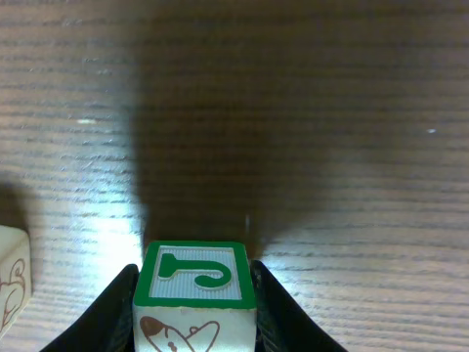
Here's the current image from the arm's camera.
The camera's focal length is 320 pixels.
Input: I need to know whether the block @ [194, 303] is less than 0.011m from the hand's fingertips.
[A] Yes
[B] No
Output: B
